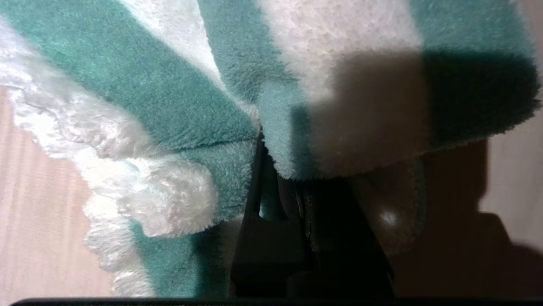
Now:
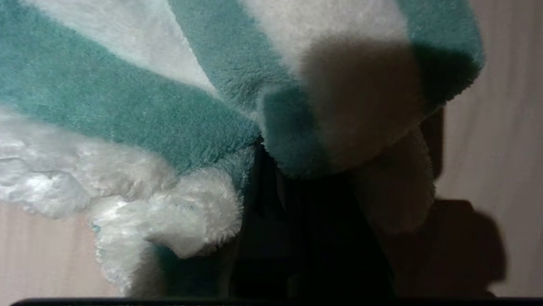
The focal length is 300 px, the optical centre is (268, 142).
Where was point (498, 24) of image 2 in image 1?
out of view
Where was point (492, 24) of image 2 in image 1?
out of view
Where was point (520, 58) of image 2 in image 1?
out of view
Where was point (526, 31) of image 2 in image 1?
out of view
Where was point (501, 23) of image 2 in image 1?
out of view
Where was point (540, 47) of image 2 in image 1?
out of view
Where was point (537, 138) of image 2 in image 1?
out of view
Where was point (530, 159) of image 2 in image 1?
out of view
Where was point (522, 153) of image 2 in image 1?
out of view
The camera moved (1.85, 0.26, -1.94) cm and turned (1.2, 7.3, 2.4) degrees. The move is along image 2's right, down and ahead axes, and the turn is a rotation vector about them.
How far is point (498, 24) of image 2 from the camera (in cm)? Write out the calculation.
Match in image 1: out of view, so can't triangulate
Estimated depth: about 12.5 cm
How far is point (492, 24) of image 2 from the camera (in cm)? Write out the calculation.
Match in image 1: out of view, so can't triangulate
Estimated depth: about 12.5 cm
